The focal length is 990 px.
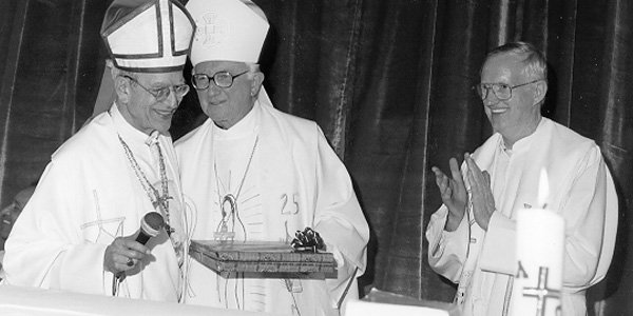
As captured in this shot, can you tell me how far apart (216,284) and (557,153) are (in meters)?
1.38

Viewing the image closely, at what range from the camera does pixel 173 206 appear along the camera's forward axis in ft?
11.1

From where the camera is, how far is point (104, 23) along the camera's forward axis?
346cm

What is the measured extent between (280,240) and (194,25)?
88cm

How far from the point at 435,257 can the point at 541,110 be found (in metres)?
1.22

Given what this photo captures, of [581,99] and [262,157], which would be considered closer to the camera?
[262,157]

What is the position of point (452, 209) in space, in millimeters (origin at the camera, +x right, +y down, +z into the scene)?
(512, 193, 3727)

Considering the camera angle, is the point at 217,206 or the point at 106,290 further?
the point at 217,206

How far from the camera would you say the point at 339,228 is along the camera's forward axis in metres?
3.82

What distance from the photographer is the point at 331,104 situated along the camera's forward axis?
499cm

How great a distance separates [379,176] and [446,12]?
89cm

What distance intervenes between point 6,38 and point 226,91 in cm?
145

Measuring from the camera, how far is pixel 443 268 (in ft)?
12.8

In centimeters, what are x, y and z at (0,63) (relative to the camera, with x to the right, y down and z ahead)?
(-150, -45, 469)

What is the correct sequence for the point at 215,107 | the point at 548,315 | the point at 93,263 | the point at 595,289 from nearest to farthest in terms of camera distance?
the point at 548,315, the point at 93,263, the point at 215,107, the point at 595,289

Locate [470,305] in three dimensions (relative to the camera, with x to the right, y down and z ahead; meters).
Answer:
(0.58, 0.56, 3.70)

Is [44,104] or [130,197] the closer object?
[130,197]

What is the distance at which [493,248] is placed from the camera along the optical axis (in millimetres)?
3510

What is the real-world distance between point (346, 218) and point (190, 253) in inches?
27.9

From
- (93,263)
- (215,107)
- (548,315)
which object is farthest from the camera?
(215,107)

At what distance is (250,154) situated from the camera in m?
3.96

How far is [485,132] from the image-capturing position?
16.1 feet

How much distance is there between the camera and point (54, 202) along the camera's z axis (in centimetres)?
309
